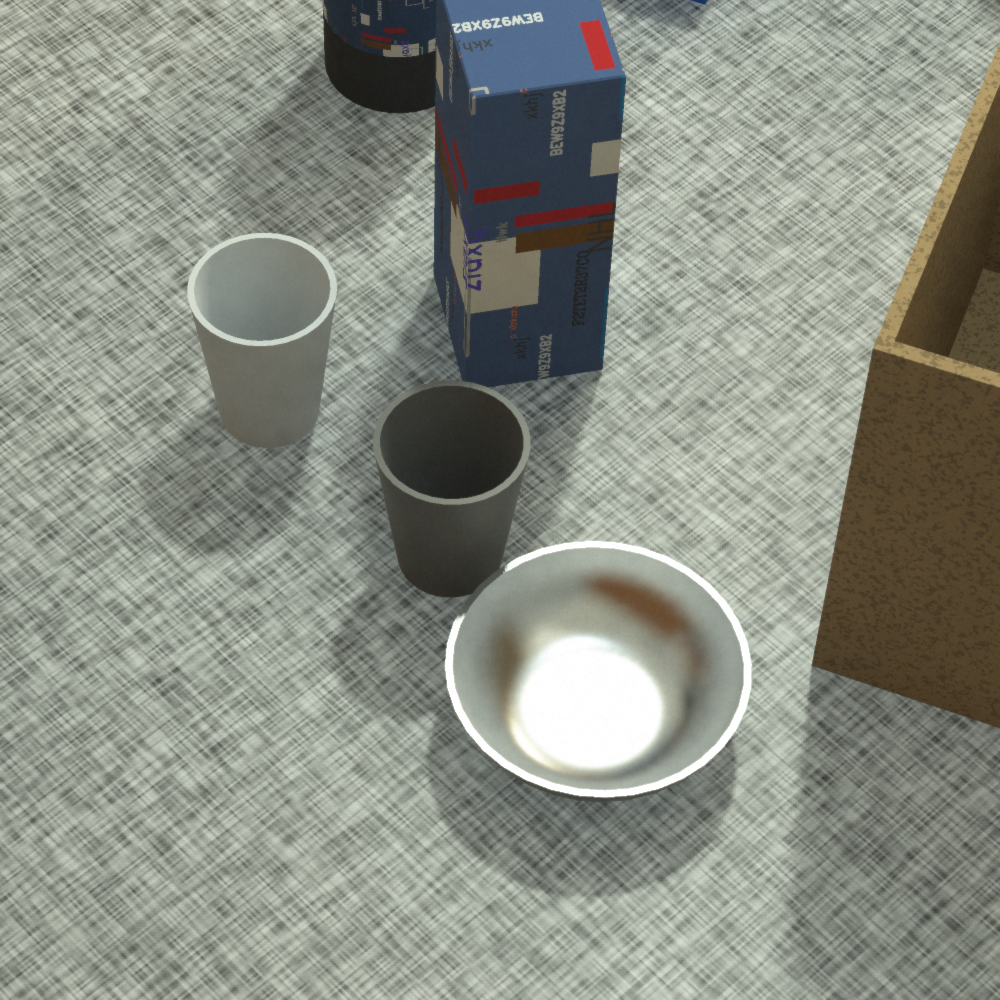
true distance the box located at (525, 184) to the bowl located at (598, 671) - 0.2 metres
the cup located at (450, 462) len - 0.1 metres
the box located at (525, 184) depth - 1.3 metres
